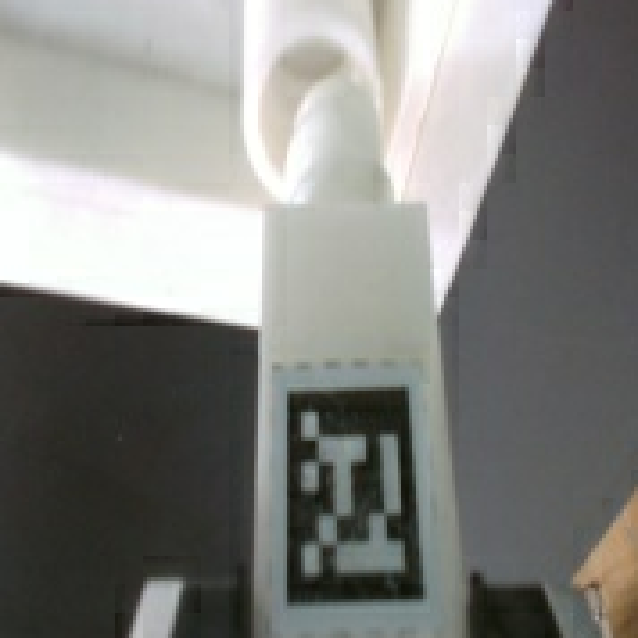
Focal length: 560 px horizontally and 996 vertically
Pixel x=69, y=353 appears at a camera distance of 20.5cm.
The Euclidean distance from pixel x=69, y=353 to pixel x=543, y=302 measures 17.3cm.
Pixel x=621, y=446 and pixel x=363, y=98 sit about 19.3cm from each other.
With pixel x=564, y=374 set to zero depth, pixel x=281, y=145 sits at -9.4cm.
